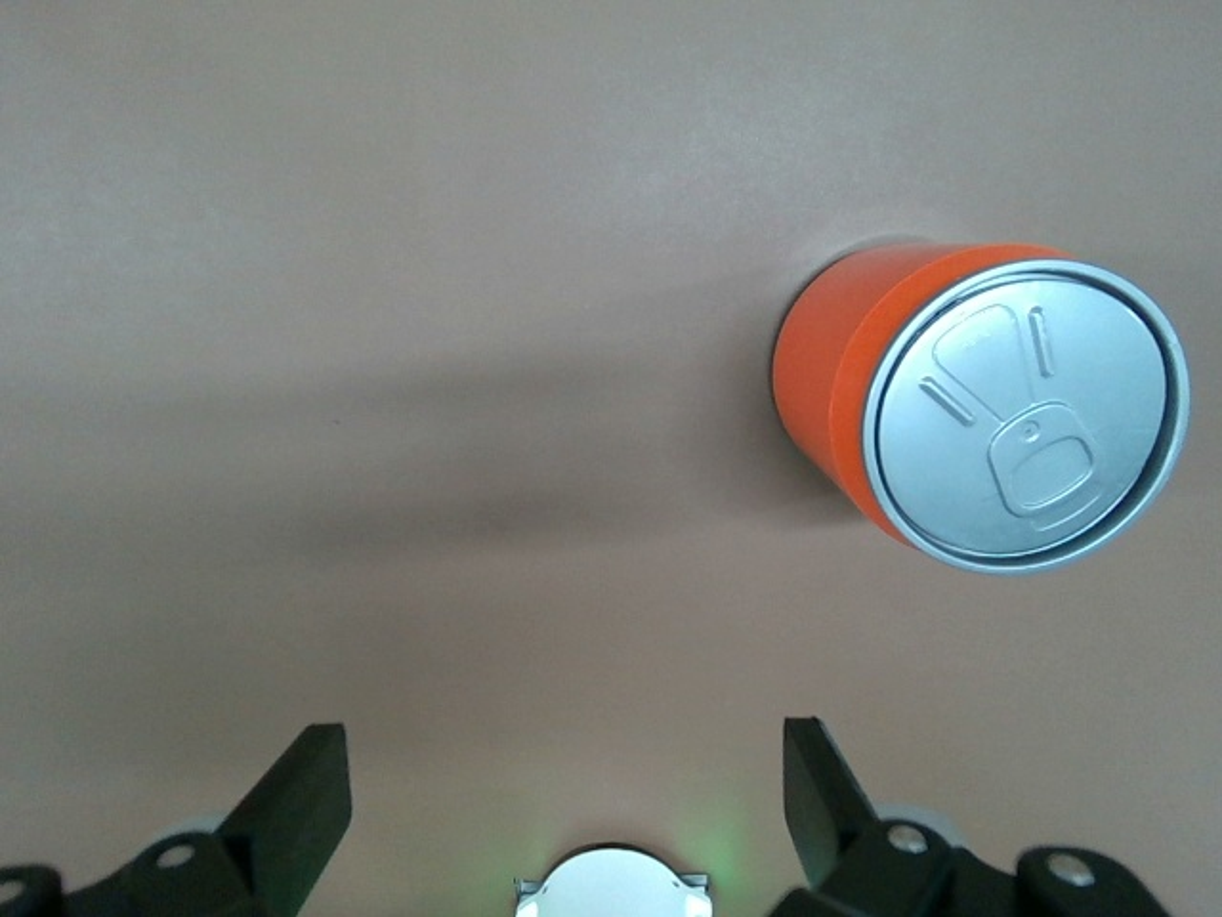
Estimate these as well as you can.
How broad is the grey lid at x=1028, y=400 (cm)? 16.2 centimeters
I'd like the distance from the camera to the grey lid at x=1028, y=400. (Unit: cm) 37.1 centimeters
